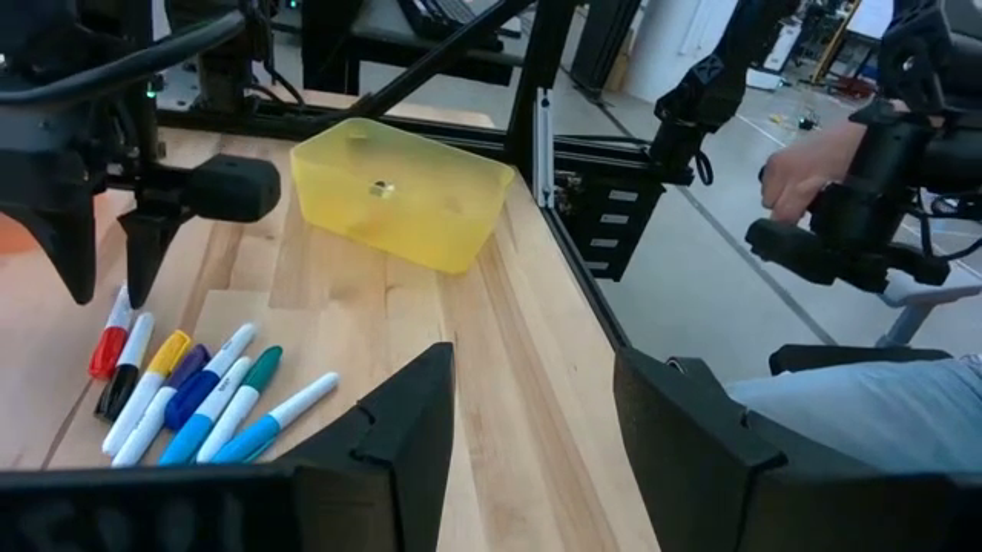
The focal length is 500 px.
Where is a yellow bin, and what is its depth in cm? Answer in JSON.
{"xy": [390, 190], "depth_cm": 42.2}
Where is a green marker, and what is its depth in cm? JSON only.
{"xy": [267, 362], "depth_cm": 32.1}
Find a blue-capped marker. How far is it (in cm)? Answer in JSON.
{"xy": [192, 434], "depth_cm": 27.1}
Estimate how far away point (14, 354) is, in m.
0.296
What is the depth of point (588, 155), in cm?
74.4
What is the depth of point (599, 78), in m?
3.711
